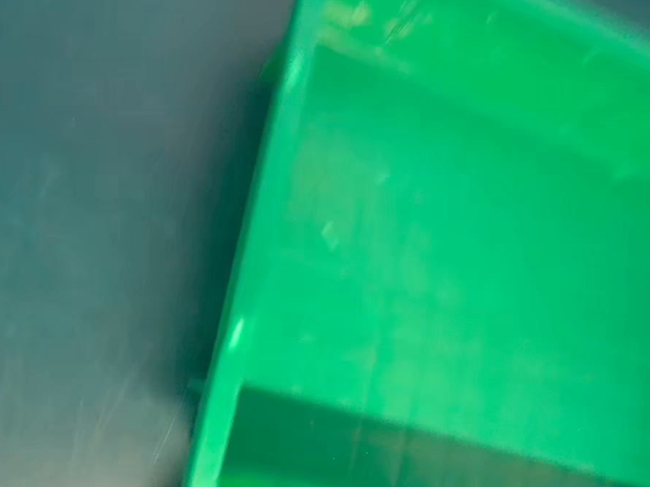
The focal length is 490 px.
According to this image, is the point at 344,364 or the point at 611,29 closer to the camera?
the point at 344,364

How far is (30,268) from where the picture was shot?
0.639 ft

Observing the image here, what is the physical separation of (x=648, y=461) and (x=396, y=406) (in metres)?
0.173

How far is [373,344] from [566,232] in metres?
0.136

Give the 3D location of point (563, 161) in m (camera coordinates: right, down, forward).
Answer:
(0.128, -0.040, 0.337)

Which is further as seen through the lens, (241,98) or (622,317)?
(622,317)

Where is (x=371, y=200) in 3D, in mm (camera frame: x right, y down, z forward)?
(21, -20, 278)

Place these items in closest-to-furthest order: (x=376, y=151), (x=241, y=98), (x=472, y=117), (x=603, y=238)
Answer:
(x=241, y=98) < (x=376, y=151) < (x=472, y=117) < (x=603, y=238)

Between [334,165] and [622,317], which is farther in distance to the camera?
[622,317]

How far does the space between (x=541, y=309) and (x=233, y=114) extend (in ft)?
0.665

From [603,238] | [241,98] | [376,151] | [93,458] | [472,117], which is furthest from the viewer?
[603,238]

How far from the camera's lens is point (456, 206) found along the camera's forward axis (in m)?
0.302

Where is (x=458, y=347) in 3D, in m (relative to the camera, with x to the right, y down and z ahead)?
(0.068, 0.055, 0.293)

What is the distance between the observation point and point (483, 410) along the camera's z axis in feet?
0.975

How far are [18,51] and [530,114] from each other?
27.5 cm

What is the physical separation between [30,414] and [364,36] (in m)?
0.242

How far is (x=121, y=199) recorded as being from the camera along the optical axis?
0.218 m

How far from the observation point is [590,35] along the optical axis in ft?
0.930

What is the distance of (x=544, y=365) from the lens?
12.53 inches

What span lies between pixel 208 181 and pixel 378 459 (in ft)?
0.530

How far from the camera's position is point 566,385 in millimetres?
324

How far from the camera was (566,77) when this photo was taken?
305 mm

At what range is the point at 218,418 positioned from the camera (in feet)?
0.577
